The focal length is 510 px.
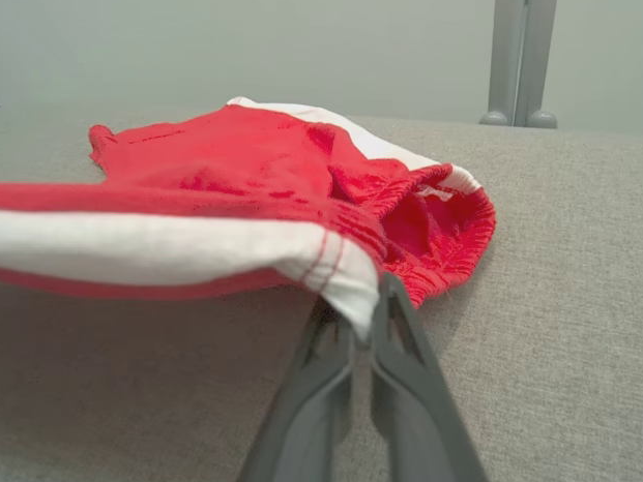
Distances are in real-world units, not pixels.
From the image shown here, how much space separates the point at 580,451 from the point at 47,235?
0.17 meters

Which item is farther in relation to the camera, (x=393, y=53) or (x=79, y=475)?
(x=393, y=53)

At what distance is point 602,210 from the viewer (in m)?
0.27

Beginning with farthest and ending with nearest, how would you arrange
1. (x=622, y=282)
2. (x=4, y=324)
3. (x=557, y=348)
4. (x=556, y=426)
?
(x=4, y=324)
(x=622, y=282)
(x=557, y=348)
(x=556, y=426)

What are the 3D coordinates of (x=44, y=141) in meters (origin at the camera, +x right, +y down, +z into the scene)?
(-0.255, -0.092, 0.478)

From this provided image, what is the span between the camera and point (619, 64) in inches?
23.74

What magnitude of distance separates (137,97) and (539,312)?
83.6cm

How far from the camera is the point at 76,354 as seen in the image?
23.8 centimetres

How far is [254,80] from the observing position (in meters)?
0.79

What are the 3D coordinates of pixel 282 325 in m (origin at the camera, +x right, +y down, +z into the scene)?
(-0.018, 0.038, 0.230)

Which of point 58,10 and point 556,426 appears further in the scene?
point 58,10

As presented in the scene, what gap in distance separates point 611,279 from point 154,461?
0.673 ft

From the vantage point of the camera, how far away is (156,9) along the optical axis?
78.4cm

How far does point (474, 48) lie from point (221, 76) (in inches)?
15.25

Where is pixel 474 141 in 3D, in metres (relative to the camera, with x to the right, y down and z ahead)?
(0.110, -0.072, 0.364)

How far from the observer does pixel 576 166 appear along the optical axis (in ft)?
1.03

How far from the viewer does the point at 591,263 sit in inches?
9.21

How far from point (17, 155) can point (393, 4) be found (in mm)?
474

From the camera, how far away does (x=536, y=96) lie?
2.165 ft

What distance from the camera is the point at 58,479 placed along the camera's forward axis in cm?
19.0

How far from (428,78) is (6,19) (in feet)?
2.42

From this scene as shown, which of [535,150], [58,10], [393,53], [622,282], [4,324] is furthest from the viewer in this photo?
[58,10]

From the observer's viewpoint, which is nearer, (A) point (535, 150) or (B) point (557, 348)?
(B) point (557, 348)
